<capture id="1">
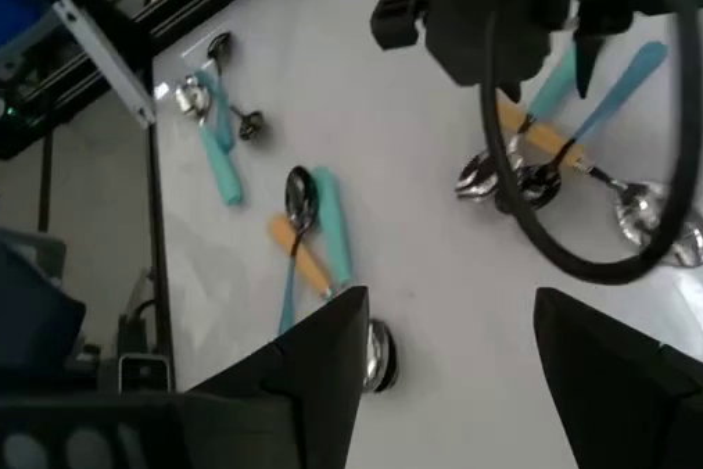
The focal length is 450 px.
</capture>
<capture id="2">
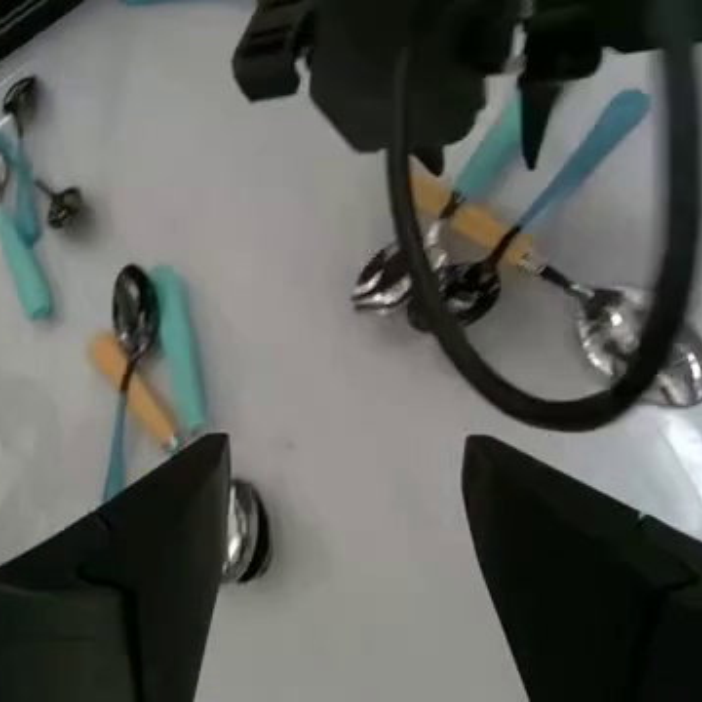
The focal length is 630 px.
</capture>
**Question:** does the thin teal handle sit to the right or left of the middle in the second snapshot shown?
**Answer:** Right

